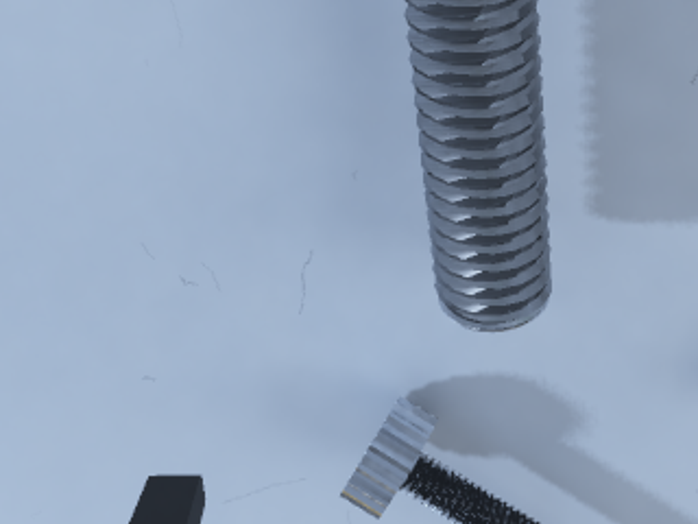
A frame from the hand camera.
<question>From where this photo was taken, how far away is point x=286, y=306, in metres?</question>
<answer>0.213</answer>
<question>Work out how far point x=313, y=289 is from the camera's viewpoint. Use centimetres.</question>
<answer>20.8</answer>
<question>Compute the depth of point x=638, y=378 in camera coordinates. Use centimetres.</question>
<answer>18.7</answer>
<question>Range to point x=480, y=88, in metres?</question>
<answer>0.141</answer>
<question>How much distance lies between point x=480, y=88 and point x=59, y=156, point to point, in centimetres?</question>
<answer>9.9</answer>
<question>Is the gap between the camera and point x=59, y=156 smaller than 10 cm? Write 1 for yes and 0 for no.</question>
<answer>0</answer>
